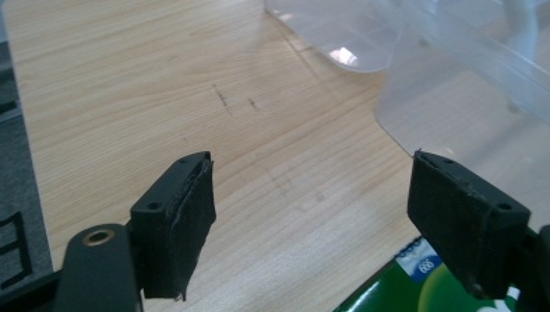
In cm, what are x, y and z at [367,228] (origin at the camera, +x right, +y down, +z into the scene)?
(6.1, 4.8, 19.9)

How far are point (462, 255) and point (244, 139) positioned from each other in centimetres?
18.4

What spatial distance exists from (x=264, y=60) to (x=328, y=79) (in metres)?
0.064

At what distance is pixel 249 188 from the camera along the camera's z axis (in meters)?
0.217

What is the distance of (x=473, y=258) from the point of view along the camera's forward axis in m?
0.071

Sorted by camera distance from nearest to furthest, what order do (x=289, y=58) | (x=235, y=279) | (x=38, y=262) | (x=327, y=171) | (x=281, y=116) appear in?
1. (x=235, y=279)
2. (x=327, y=171)
3. (x=281, y=116)
4. (x=289, y=58)
5. (x=38, y=262)

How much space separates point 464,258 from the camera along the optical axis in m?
0.075

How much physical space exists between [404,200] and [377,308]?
0.403 ft

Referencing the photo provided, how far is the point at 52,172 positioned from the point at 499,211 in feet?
0.879

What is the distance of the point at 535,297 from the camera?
2.46 inches

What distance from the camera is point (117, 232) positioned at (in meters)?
0.066

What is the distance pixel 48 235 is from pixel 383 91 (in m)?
0.255

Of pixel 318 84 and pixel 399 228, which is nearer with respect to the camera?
pixel 399 228

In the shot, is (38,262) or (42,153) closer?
(42,153)

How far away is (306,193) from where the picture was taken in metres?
0.213

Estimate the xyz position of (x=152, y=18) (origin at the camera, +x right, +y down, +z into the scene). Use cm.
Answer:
(-13.3, -14.9, 33.0)

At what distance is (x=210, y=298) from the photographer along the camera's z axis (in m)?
0.177

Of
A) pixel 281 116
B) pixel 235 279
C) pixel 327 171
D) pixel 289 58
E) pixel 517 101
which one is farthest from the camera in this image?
pixel 289 58

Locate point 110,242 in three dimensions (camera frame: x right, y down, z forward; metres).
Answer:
(-0.034, 0.018, 0.063)

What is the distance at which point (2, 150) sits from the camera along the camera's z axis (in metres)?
0.960

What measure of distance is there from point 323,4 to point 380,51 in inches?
3.76

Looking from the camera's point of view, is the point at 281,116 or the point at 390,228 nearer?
the point at 390,228

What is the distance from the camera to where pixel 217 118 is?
25.2cm
